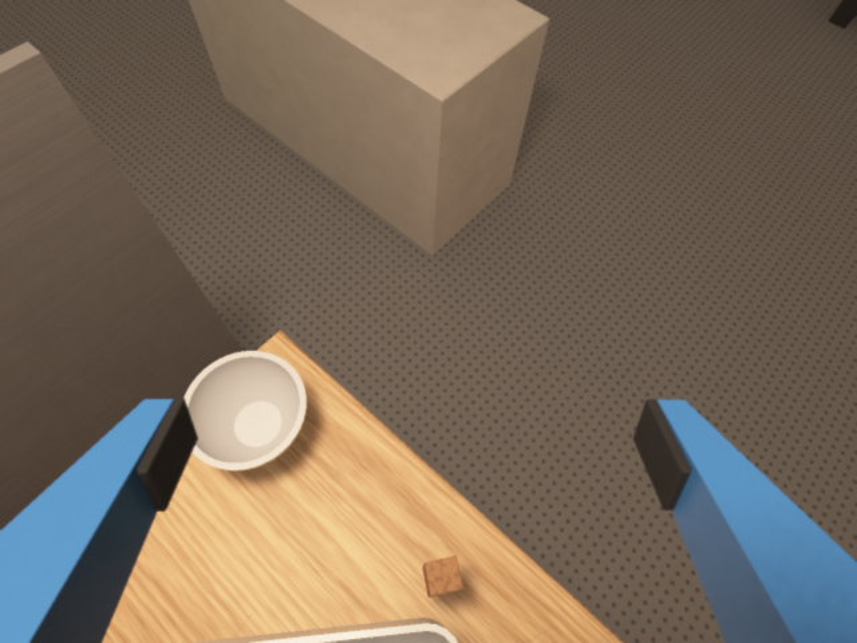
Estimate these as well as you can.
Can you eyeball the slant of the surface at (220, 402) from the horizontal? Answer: Roughly 56°.
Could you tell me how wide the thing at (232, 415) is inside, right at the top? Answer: Roughly 8.2 cm.
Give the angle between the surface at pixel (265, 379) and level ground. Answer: Roughly 58°.
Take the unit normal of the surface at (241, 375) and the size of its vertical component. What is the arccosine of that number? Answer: Roughly 63°.
